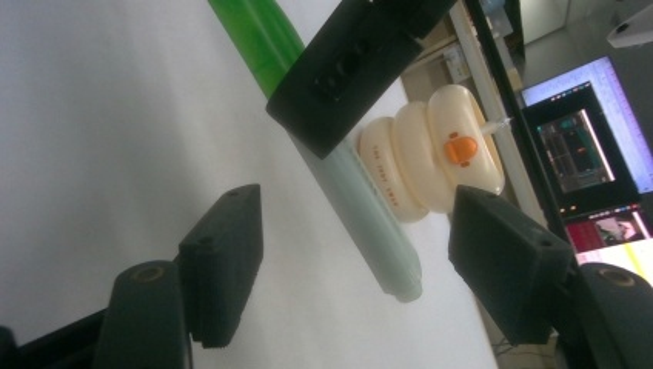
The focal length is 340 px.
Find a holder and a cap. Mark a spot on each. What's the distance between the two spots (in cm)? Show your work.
Holder: pixel (430, 154), depth ≈ 25.3 cm
Cap: pixel (373, 231), depth ≈ 10.9 cm
Gap across the image ≈ 7.4 cm
Depth gap = 25.3 − 10.9 = 14.4 cm
Straight-line distance = √(gap across the image² + depth gap²) = √(7.4² + 14.4²) = 16.2 cm
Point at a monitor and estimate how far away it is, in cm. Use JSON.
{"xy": [586, 145], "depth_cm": 226.6}
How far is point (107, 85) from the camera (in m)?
0.130
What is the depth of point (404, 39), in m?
0.079
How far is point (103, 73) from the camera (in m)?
0.131
